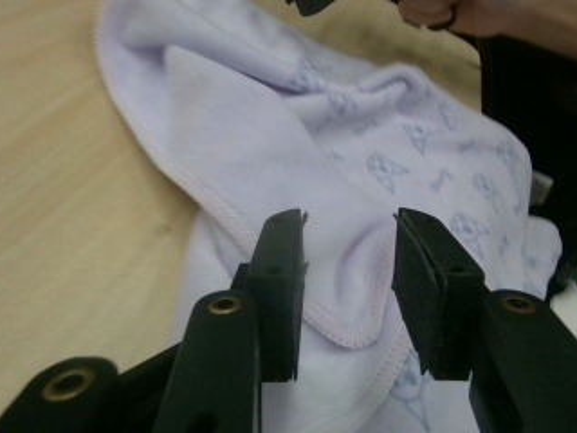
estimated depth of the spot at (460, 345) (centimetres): 7.4
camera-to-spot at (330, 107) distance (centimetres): 22.5
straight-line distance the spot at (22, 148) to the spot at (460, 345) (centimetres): 18.3
